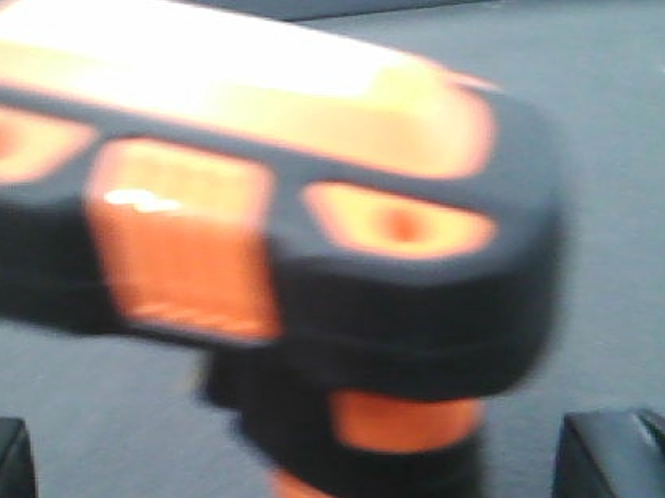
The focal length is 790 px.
depth check: the surface at 587,463 vs the surface at 334,92, which is farther
Answer: the surface at 334,92
How much distance separates the camera from the surface at 588,152? Give it in inches. Round it.
Answer: 18 inches
Depth estimate for the surface at 169,106, please. Give it in inches. Round it.
Answer: 4 inches
Can you measure the surface at 587,463 to the surface at 169,106? Give it in inches. Round it.
Answer: 3 inches
Estimate the real-world distance between the surface at 106,265 and the surface at 588,152. Give it in inches. Round it.
Answer: 15 inches
Quick one: depth of the surface at 351,168? Give it in inches. Round it.
Answer: 4 inches
